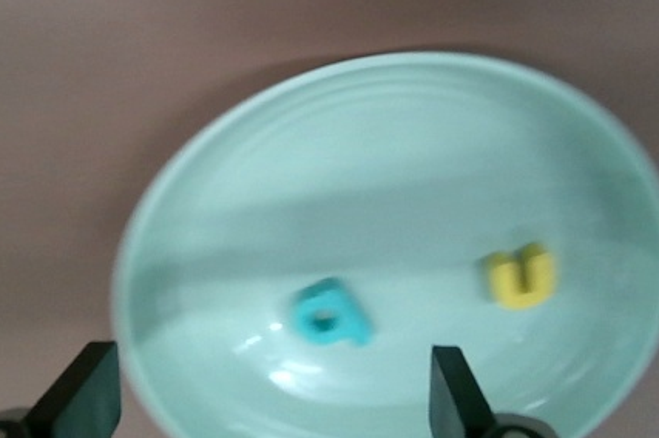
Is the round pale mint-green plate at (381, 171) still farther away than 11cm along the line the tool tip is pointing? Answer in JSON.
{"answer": false}

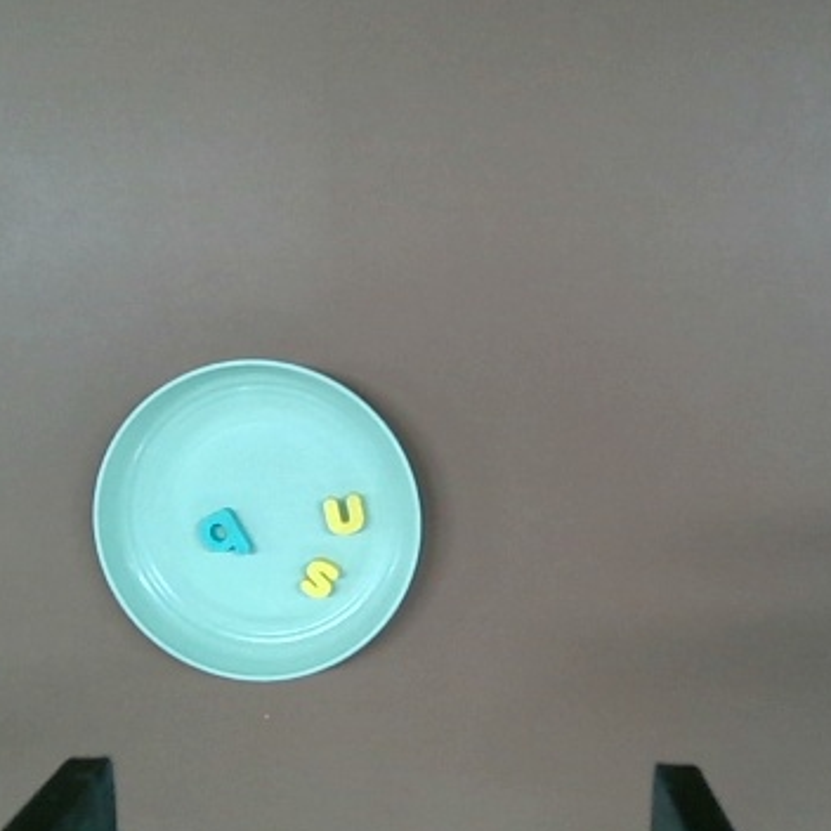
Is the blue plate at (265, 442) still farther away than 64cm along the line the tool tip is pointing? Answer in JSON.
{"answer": false}

